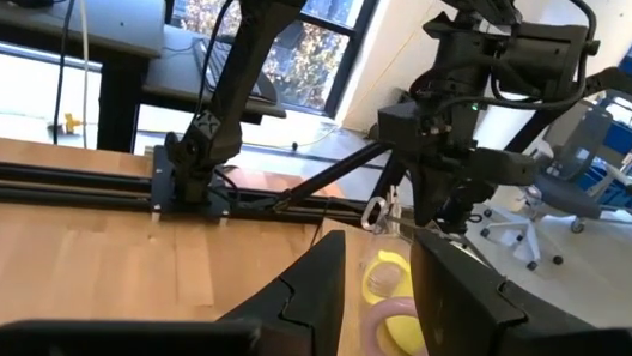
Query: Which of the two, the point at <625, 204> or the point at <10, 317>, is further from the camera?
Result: the point at <625, 204>
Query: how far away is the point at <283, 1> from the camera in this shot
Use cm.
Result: ~49.0 centimetres
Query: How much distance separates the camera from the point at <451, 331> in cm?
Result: ~7.2 centimetres
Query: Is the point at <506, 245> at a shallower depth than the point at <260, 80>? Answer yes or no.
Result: no
